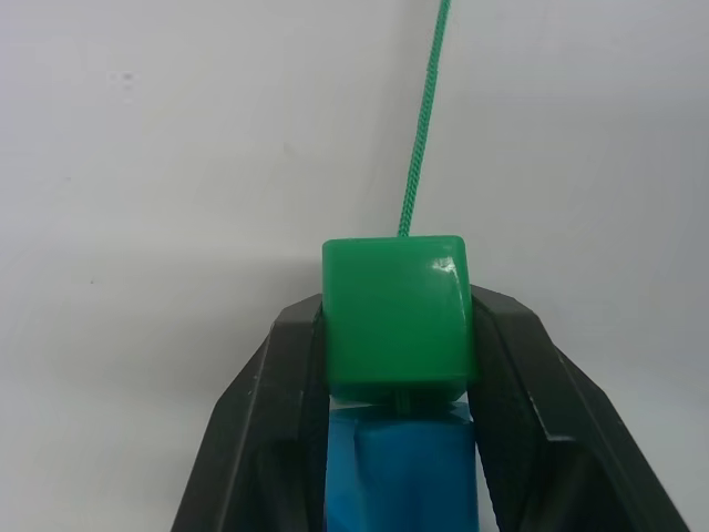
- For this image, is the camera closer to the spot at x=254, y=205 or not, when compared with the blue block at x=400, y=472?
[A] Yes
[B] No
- [B] No
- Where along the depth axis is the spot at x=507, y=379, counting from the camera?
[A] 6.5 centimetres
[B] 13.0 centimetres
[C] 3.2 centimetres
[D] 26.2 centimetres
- [A] 6.5 centimetres
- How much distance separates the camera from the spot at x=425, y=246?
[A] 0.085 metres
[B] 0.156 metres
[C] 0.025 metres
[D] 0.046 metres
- [A] 0.085 metres
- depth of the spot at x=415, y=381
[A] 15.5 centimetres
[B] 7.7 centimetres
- [B] 7.7 centimetres
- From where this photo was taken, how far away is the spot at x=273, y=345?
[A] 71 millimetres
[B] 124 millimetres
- [A] 71 millimetres
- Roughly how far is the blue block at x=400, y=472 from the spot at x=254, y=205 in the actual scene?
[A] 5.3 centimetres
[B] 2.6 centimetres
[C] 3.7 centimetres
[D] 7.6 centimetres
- [D] 7.6 centimetres
